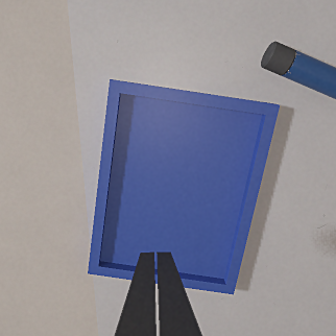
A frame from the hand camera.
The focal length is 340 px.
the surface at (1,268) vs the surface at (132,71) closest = The surface at (132,71)
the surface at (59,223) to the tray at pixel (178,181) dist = 9 centimeters
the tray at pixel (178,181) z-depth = 23 centimeters
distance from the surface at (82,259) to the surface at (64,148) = 8 centimeters
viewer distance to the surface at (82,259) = 25 centimeters
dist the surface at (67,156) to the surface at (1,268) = 10 centimeters
